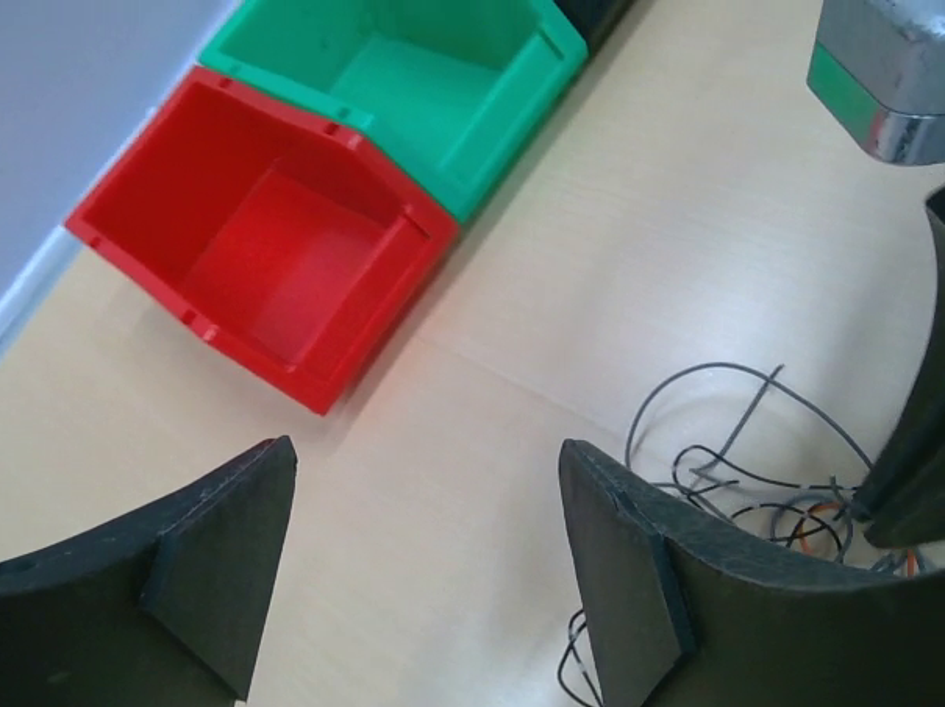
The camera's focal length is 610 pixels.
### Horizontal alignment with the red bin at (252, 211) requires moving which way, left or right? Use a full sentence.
With respect to the fingers, the red bin at (252, 211) is located on the left.

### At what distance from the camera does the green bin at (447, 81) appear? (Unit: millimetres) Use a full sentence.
Relative to the camera, the green bin at (447, 81) sits at a depth of 382 millimeters.

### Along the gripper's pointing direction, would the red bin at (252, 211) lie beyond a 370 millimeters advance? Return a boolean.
False

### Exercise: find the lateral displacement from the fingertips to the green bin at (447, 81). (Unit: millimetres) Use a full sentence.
In the left-right direction, the green bin at (447, 81) is displaced from the claw by 6 millimeters to the right.

